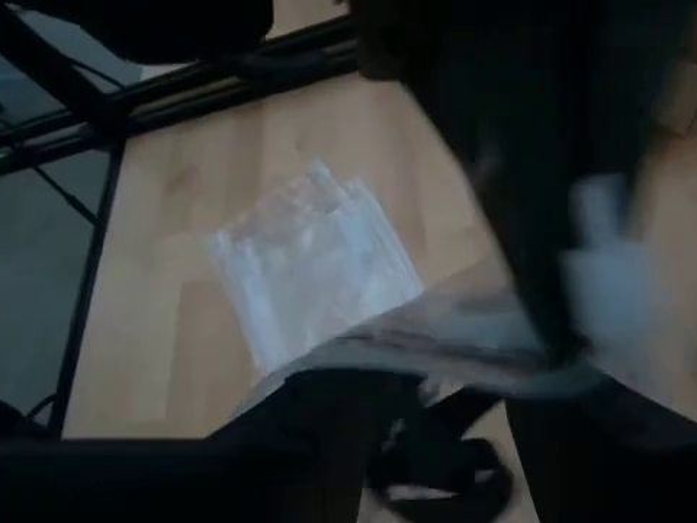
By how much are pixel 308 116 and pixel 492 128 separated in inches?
18.90

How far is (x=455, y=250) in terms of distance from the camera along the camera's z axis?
40.3 centimetres

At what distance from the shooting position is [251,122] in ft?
1.837

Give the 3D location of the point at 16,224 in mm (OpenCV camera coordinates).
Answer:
(-1223, -137, 1828)

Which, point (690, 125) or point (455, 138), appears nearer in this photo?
point (455, 138)

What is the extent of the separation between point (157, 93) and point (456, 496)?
576 millimetres

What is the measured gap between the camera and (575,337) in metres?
0.078

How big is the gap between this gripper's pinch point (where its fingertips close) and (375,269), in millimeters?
313

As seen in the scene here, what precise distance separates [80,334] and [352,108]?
376 mm

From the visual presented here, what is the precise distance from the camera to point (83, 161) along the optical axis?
64.3 centimetres

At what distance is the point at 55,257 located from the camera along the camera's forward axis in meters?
1.676

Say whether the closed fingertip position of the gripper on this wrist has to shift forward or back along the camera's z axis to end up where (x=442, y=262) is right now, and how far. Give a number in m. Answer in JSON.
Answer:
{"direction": "forward", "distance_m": 0.295}

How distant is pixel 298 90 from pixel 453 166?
225mm

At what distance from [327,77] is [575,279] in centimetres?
52.1

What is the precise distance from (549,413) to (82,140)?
702 mm

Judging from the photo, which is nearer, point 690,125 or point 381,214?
point 690,125

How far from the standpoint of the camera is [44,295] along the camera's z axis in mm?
1620

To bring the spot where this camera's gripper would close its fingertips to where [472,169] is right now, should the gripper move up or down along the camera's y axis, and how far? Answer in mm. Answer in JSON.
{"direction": "up", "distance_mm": 36}

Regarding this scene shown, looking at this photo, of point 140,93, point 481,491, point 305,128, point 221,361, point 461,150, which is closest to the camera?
point 461,150

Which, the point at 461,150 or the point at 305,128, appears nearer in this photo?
the point at 461,150

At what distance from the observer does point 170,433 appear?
16.85 inches

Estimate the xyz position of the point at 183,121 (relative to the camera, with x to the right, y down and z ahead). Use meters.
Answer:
(-0.204, -0.175, 0.604)

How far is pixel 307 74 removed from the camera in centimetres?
54.6

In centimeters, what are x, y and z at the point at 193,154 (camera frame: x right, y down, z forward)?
(-18.1, -12.6, 57.1)

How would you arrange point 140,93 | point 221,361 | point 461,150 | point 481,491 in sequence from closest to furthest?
point 461,150
point 481,491
point 221,361
point 140,93

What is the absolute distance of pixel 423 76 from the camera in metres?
0.097

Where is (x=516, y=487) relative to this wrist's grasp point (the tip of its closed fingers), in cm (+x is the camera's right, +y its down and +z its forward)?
(9.6, 13.7, 20.6)
